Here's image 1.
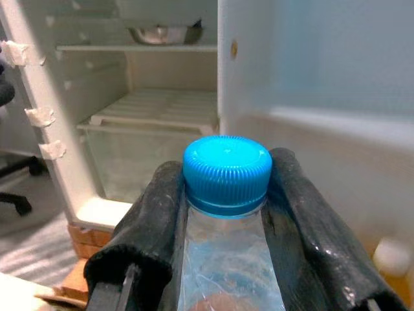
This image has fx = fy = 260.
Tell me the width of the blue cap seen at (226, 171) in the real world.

2.7 centimeters

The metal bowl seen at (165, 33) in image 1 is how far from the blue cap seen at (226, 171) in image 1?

45.8 centimeters

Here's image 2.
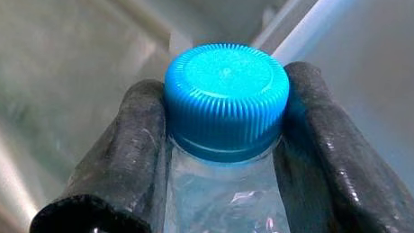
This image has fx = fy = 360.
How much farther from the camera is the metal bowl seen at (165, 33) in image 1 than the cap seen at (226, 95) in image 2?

39.0 centimeters

